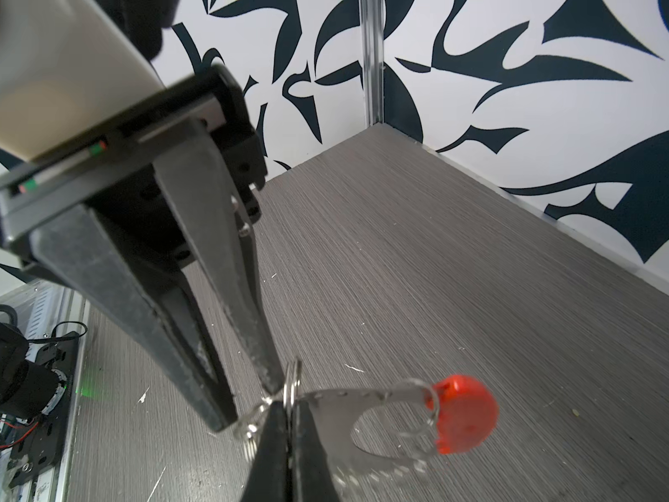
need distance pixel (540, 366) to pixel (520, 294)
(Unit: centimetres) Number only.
8
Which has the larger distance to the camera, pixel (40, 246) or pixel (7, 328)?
pixel (7, 328)
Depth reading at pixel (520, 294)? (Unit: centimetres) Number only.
38
